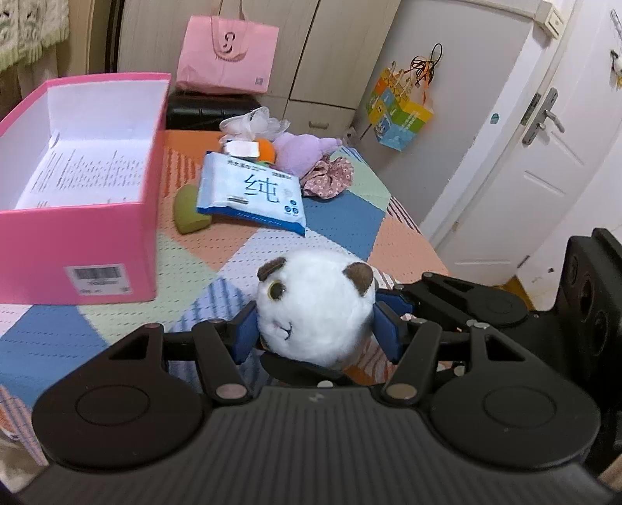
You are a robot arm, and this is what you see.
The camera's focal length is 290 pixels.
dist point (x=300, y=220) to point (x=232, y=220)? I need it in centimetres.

7.8 cm.

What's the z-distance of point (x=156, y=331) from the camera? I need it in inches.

3.5 in.

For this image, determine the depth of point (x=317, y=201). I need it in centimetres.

39.7 cm.

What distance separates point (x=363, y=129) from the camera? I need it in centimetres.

127.2 cm.

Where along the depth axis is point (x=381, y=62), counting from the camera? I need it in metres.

1.108 m.

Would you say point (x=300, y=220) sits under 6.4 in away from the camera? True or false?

False.

